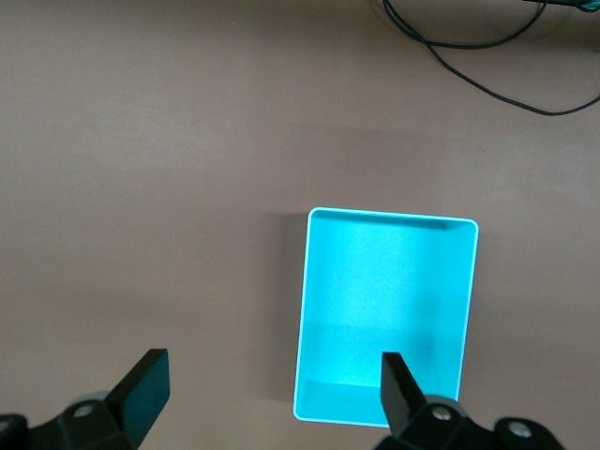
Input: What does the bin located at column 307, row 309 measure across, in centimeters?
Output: Best guess: 25.9 centimeters.
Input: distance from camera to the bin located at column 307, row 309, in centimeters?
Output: Roughly 62.2 centimeters from the viewpoint.
